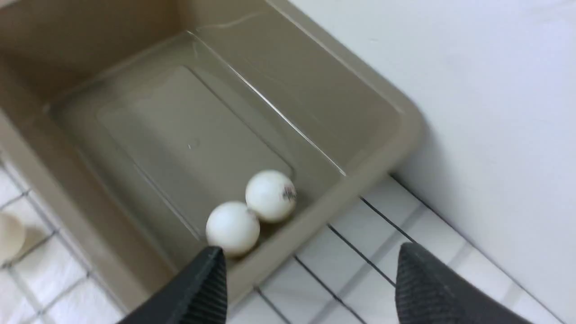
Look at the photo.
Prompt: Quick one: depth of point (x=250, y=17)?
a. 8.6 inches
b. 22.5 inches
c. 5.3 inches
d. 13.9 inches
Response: d. 13.9 inches

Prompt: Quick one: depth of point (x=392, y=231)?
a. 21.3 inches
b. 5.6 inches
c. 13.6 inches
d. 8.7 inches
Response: c. 13.6 inches

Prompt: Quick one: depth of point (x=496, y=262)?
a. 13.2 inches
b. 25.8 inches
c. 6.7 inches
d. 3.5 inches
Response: a. 13.2 inches

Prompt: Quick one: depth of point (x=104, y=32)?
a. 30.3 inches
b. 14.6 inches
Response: b. 14.6 inches

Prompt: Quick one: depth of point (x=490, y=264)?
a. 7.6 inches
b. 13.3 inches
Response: b. 13.3 inches

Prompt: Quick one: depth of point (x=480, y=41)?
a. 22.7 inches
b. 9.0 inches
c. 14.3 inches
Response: b. 9.0 inches

